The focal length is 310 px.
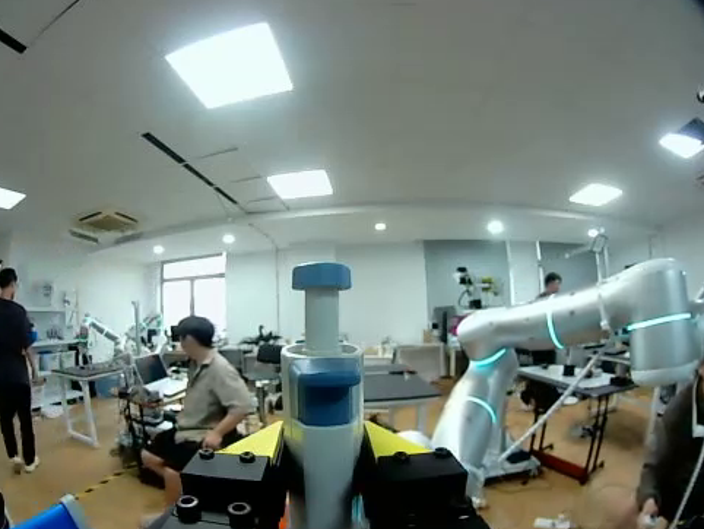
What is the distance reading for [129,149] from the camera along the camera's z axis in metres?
1.935

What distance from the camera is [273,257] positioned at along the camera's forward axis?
5.435 metres

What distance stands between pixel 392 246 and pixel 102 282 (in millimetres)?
5197

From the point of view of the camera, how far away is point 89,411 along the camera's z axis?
6.204ft

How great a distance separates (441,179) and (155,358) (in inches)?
129.54

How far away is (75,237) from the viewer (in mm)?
3402

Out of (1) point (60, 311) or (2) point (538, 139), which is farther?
(1) point (60, 311)

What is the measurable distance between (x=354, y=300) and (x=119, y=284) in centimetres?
437.2

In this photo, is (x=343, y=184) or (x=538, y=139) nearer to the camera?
(x=538, y=139)

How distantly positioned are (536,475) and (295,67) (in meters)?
3.207

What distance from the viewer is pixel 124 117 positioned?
1551 mm

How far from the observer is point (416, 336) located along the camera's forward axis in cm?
522.3

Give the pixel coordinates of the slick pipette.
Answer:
(323, 373)

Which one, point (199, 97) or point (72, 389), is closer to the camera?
point (199, 97)

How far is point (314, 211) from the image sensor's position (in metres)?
3.935

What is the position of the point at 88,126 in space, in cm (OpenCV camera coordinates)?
(-182.0, -110.4, 146.1)

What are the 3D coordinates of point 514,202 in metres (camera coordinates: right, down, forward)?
(2.227, -0.909, 3.795)

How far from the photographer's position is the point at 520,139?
2305mm
